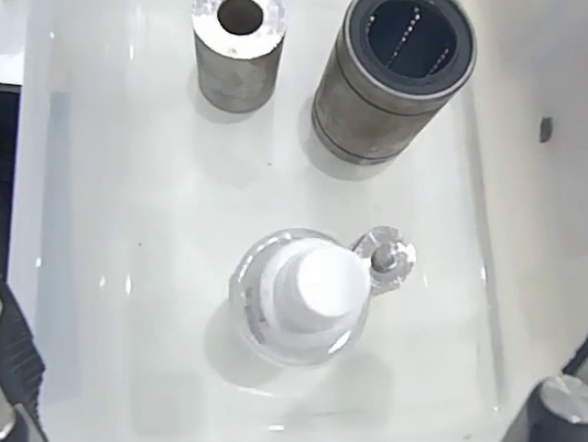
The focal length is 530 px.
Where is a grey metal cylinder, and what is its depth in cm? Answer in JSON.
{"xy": [238, 11], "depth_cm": 21.4}
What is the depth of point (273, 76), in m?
0.238
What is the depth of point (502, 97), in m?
0.245
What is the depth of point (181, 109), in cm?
25.3
